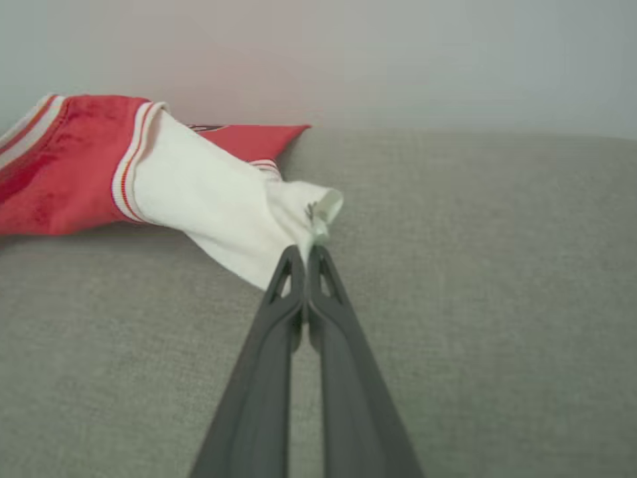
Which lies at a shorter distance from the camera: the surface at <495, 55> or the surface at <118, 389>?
the surface at <118, 389>
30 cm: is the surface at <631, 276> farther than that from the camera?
no
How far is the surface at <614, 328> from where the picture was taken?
about 18.2 cm
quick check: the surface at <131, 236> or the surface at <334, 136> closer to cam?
the surface at <131, 236>
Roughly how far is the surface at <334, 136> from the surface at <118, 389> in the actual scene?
about 25.7 cm
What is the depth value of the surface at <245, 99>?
about 48.2 cm
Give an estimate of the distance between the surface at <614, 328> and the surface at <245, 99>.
about 48.4 cm
